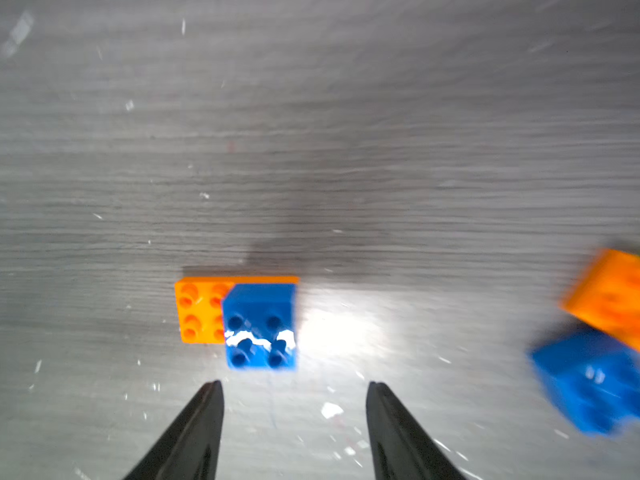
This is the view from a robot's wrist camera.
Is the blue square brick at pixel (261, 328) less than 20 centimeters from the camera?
Yes
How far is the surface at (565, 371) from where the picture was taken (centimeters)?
Approximately 12.6 centimeters
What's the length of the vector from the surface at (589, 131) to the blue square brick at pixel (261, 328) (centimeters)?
Approximately 15.7 centimeters
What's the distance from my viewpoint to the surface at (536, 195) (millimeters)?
Approximately 125 millimeters
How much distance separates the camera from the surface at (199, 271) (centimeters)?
Approximately 14.0 centimeters
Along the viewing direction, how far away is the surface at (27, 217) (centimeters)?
Approximately 13.9 centimeters
